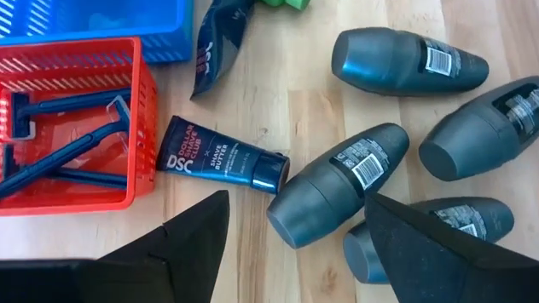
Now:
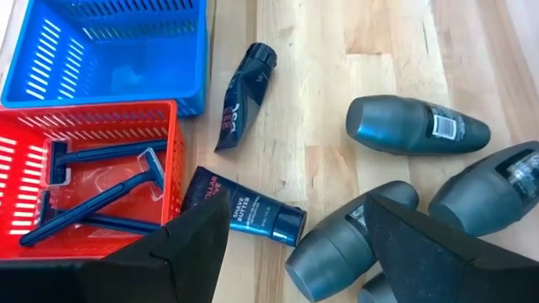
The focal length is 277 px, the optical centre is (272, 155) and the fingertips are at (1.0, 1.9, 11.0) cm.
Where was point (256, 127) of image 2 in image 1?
[234, 72]
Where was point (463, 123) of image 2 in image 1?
[459, 58]
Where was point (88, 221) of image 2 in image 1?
[55, 175]
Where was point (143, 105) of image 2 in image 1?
[105, 44]
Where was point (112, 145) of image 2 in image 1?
[78, 95]
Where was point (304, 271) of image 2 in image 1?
[285, 217]
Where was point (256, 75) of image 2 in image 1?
[232, 11]
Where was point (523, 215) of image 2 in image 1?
[519, 153]
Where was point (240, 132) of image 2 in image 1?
[215, 74]
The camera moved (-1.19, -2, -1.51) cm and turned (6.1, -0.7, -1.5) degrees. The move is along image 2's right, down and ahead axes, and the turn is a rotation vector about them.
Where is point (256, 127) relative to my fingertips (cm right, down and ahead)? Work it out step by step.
In image 1: (234, 72)
Lens distortion: small
Without the rotation = (234, 72) rotated by (-6.1, 0.7, 1.5) degrees = (240, 102)
Parallax in y = 102 − 127 = -25 px
Pixels from centre = 102 − 155 = -53 px
Depth = (focal length × move down − pixels from centre × move ahead) ÷ parallax = (277 × (-2) − (-53) × (-1.51)) ÷ (-25) = (-554 − 80.03) ÷ (-25) = -634.03 ÷ (-25) = 25.4 cm
Right of the camera = (x − centre x) × depth ÷ focal length = (256 − 272) × 25.4 ÷ 277 = -1.5 cm
Down from the camera = (y − centre y) × depth ÷ focal length = (127 − 155) × 25.4 ÷ 277 = -2.6 cm
From the fingertips = (right, down, depth) − fingertips = (-1.5, -2.6, 25.4) − (1.0, 1.9, 11.0) = (-2.5, -4.5, 14.4) cm
If I closed now, would that point be between the fingertips? no
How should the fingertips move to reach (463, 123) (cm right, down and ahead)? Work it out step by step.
In image 1: (459, 58)
Lens distortion: small
Without the rotation = (459, 58) rotated by (-6.1, 0.7, 1.5) degrees = (460, 94)
Parallax in y = 94 − 123 = -29 px
Pixels from centre = 94 − 155 = -61 px
Depth = (focal length × move down − pixels from centre × move ahead) ÷ parallax = (277 × (-2) − (-61) × (-1.51)) ÷ (-29) = (-554 − 92.11) ÷ (-29) = -646.11 ÷ (-29) = 22.3 cm
Right of the camera ≈ 15.6 cm
Down from the camera ≈ -2.6 cm
From the fingertips = (right, down, depth) − fingertips = (15.6, -2.6, 22.3) − (1.0, 1.9, 11.0) = (14.6, -4.5, 11.3) cm
If I closed now, would that point be between the fingertips? no
